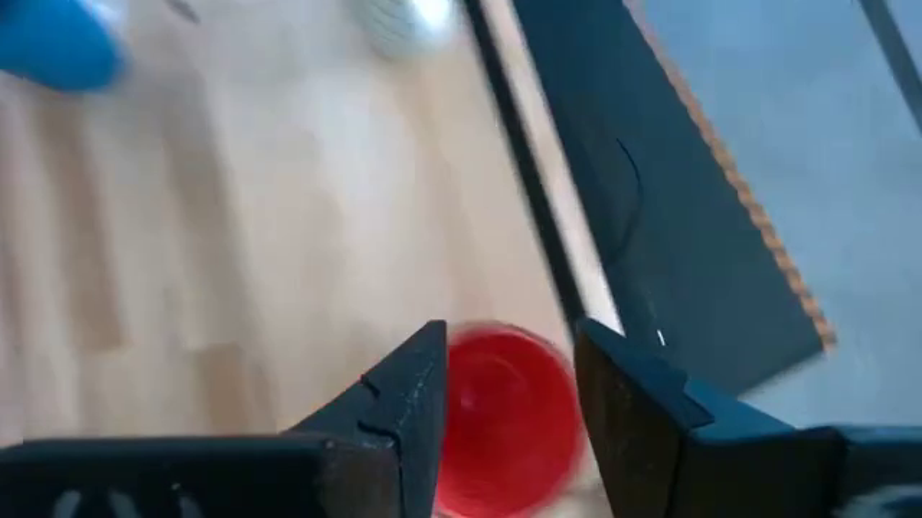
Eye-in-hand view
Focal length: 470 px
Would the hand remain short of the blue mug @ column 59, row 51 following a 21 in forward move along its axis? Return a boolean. False
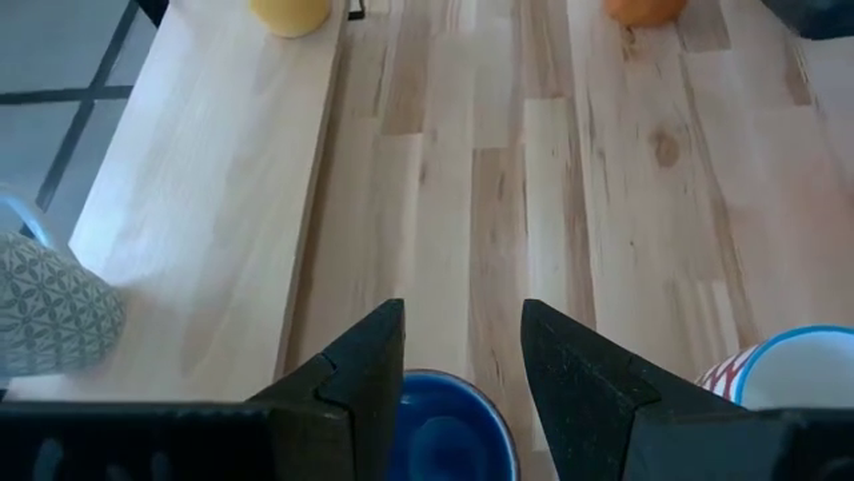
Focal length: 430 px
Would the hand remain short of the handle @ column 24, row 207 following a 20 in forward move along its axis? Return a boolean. False
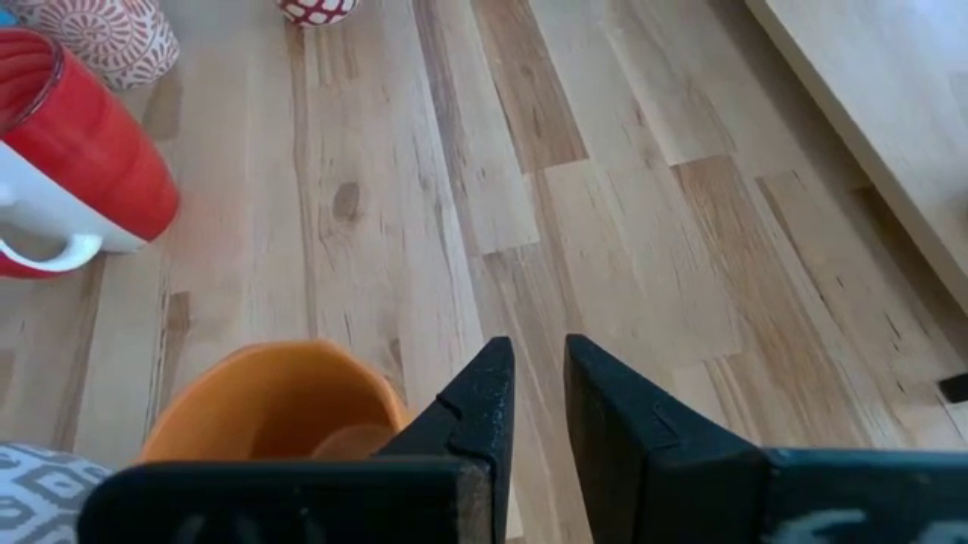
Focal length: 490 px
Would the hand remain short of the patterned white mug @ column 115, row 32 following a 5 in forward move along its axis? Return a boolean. True
